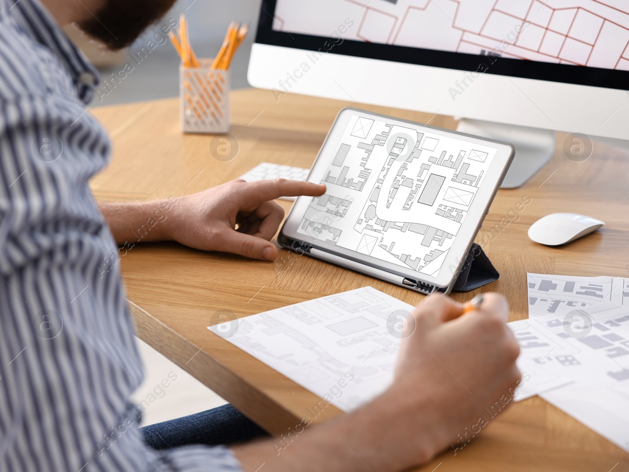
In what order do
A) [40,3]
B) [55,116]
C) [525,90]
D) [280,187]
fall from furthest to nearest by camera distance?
[525,90]
[280,187]
[40,3]
[55,116]

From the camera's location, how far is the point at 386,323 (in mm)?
646

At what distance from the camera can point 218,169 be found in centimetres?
111

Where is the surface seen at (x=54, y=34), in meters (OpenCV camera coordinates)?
(-0.21, -0.16, 0.48)

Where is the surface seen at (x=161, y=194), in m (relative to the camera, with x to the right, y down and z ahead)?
(-0.25, -0.07, 1.01)

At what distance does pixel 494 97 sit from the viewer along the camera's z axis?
39.9 inches

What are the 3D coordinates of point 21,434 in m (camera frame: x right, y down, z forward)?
(-0.18, 0.12, 0.38)

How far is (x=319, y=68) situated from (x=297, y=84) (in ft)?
0.17

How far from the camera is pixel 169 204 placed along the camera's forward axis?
0.86 m

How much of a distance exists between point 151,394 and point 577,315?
1.80ft

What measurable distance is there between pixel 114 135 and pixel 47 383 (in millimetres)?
1032

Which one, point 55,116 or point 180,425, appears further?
point 180,425

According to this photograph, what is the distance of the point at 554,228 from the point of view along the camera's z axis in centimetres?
89

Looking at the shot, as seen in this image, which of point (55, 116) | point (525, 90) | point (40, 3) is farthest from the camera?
point (525, 90)

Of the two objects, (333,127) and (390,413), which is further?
(333,127)

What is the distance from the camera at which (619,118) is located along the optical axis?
3.04 feet

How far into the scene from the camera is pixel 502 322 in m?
0.51

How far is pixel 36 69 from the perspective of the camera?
39 centimetres

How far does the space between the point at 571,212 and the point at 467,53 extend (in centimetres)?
31

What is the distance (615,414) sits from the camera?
1.70 ft

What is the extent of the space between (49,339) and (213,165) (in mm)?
786

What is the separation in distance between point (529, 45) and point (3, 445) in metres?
0.90

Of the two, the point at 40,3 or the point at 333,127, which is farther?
the point at 333,127
